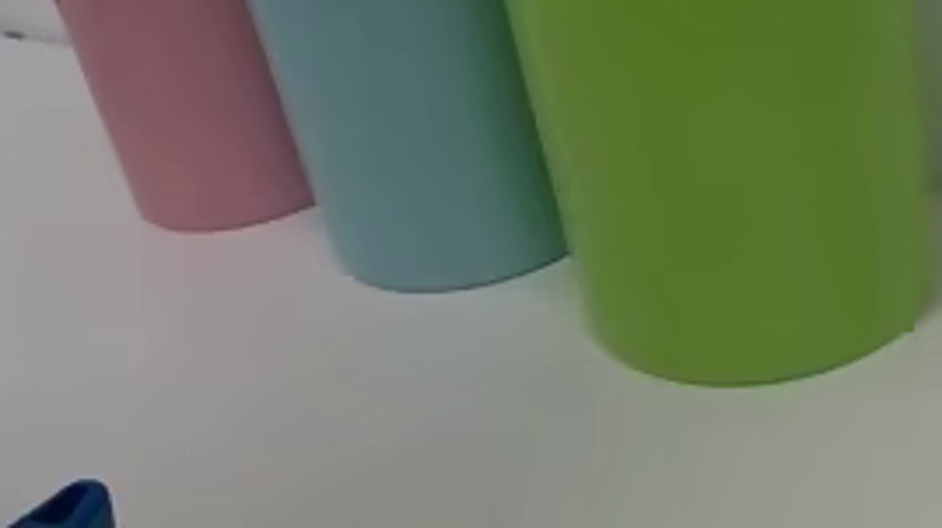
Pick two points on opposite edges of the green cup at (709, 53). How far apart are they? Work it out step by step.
Actual size ≈ 14.0 cm
Edges: (525, 70), (909, 35)
Apparent size = √((909 - 525)² + (70 - 35)²) = 386 px
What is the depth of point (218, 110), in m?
0.696
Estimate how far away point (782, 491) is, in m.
0.465
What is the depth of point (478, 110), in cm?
59.0
